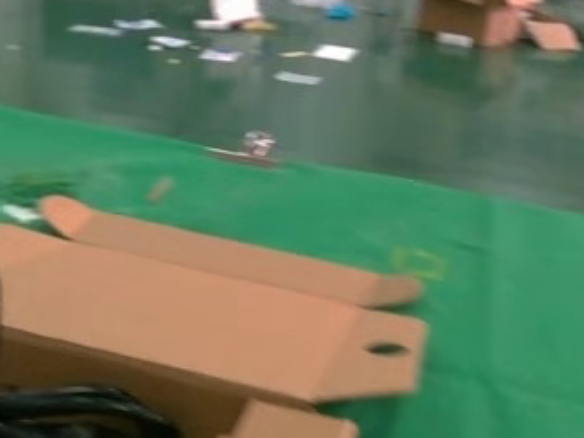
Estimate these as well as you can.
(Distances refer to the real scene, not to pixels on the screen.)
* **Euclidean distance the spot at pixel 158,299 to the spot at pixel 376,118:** 2.58 m
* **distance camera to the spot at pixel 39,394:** 0.35 m
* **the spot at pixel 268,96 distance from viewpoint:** 3.09 m
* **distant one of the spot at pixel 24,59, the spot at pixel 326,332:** The spot at pixel 24,59
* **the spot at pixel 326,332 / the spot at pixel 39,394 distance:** 0.18 m
